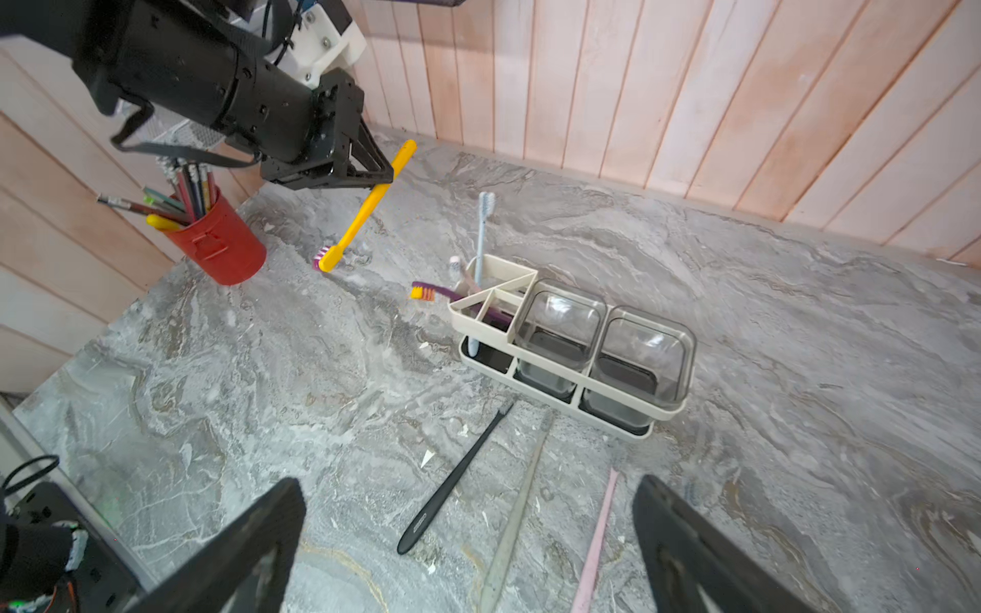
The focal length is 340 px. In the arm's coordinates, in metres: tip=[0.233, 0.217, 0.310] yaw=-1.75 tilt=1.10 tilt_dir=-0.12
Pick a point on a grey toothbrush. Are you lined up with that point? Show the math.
Grey toothbrush: pixel (514, 510)
Where the gripper would land if lowered straight down: (510, 549)
Error right in the image ≈ 0.005 m
Error up in the image ≈ 0.031 m
Image right, in the arm's axes = (cos(yaw), sin(yaw)) = (cos(-1.75), sin(-1.75)) = (-0.178, -0.984)
Image up, in the arm's axes = (-sin(yaw), cos(yaw)) = (0.984, -0.178)
Move = error right * image right + error up * image up = 0.005 * (-0.178, -0.984) + 0.031 * (0.984, -0.178) = (0.030, -0.010) m
Target = tip + move = (0.233, 0.217) + (0.030, -0.010) = (0.263, 0.207) m
Distance to move = sqrt(0.030^2 + (-0.010)^2) = 0.032 m
Lined up (within 0.02 m)? 0.032 >= 0.02, so no
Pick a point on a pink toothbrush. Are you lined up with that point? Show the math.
Pink toothbrush: pixel (598, 540)
Where the gripper would land if lowered straight down: (510, 549)
Error right in the image ≈ 0.084 m
Error up in the image ≈ 0.007 m
Image right, in the arm's axes = (cos(yaw), sin(yaw)) = (cos(-1.75), sin(-1.75)) = (-0.178, -0.984)
Image up, in the arm's axes = (-sin(yaw), cos(yaw)) = (0.984, -0.178)
Move = error right * image right + error up * image up = 0.084 * (-0.178, -0.984) + 0.007 * (0.984, -0.178) = (-0.008, -0.084) m
Target = tip + move = (0.233, 0.217) + (-0.008, -0.084) = (0.225, 0.133) m
Distance to move = sqrt((-0.008)^2 + (-0.084)^2) = 0.084 m
Lined up (within 0.02 m)? 0.084 >= 0.02, so no
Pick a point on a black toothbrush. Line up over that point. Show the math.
Black toothbrush: pixel (456, 478)
Where the gripper would land if lowered straight down: (510, 549)
Error right in the image ≈ -0.056 m
Error up in the image ≈ 0.060 m
Image right, in the arm's axes = (cos(yaw), sin(yaw)) = (cos(-1.75), sin(-1.75)) = (-0.178, -0.984)
Image up, in the arm's axes = (-sin(yaw), cos(yaw)) = (0.984, -0.178)
Move = error right * image right + error up * image up = -0.056 * (-0.178, -0.984) + 0.060 * (0.984, -0.178) = (0.069, 0.044) m
Target = tip + move = (0.233, 0.217) + (0.069, 0.044) = (0.302, 0.261) m
Distance to move = sqrt(0.069^2 + 0.044^2) = 0.082 m
Lined up to begin with (within 0.02 m)? 0.082 >= 0.02, so no
